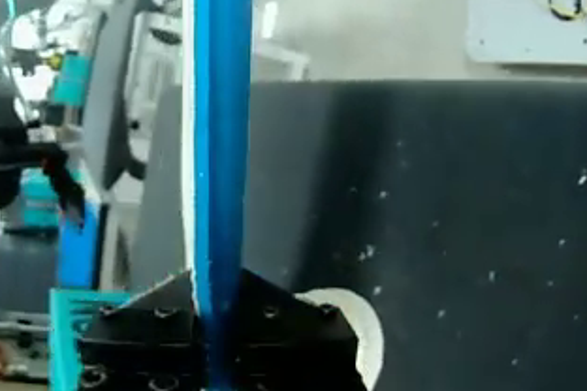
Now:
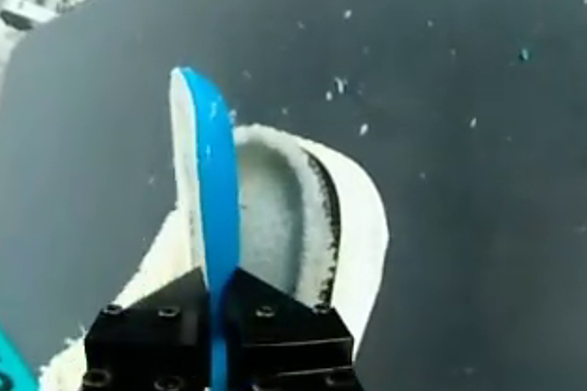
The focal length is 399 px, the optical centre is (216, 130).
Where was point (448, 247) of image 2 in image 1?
[407, 382]
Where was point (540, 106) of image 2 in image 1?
[491, 317]
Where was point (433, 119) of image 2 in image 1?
[420, 298]
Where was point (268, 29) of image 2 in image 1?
[335, 179]
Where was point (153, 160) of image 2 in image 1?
[260, 251]
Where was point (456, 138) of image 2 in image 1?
[429, 317]
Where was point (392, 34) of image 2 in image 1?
[411, 221]
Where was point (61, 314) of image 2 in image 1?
hidden
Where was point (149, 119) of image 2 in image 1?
[259, 218]
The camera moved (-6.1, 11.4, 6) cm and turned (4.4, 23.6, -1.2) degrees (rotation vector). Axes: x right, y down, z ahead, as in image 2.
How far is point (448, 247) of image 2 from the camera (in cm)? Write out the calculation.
Match in image 1: (407, 382)
Lens distortion: too large to triangulate
Depth ≈ 13.1 cm
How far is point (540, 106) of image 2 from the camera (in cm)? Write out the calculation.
Match in image 1: (491, 317)
Lens distortion: too large to triangulate
Depth ≈ 11.5 cm
